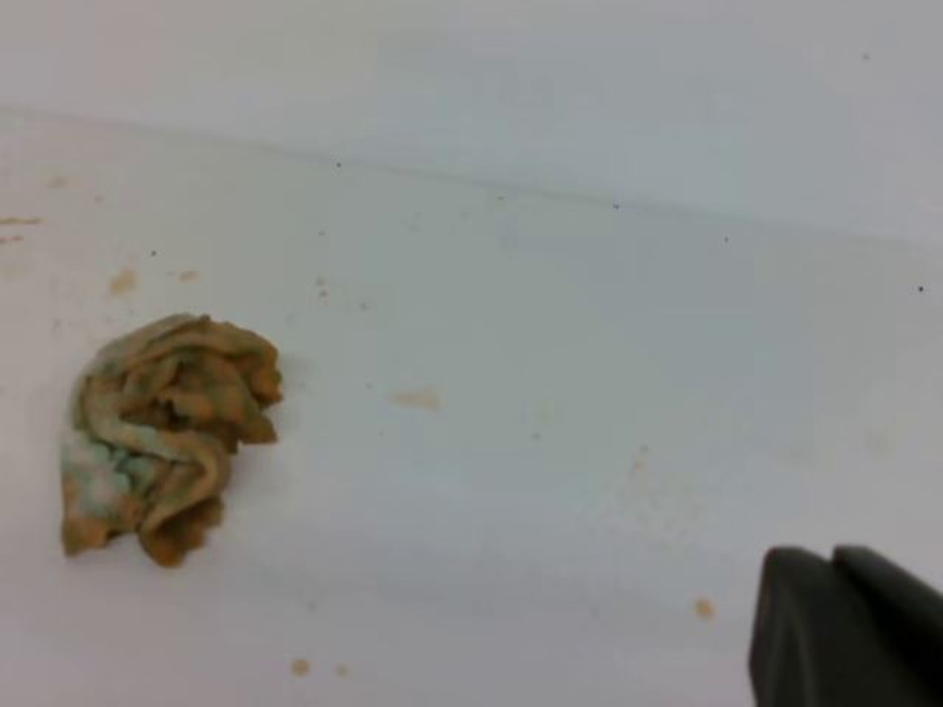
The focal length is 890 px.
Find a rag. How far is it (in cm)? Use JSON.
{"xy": [159, 436], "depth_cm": 32.5}
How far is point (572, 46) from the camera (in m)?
0.542
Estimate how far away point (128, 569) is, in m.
0.314
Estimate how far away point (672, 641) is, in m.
0.330
